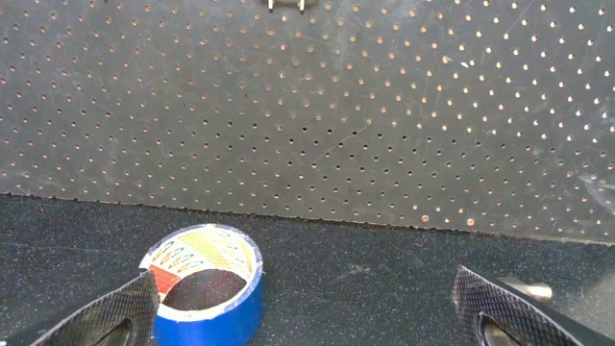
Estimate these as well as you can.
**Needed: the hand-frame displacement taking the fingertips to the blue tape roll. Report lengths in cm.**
5.7 left, then 11.1 down, then 6.0 forward

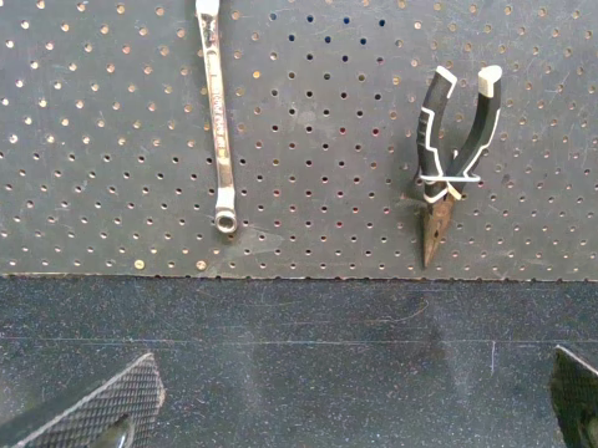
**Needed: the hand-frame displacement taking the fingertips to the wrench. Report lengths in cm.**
10.7 left, then 6.1 up, then 22.6 forward

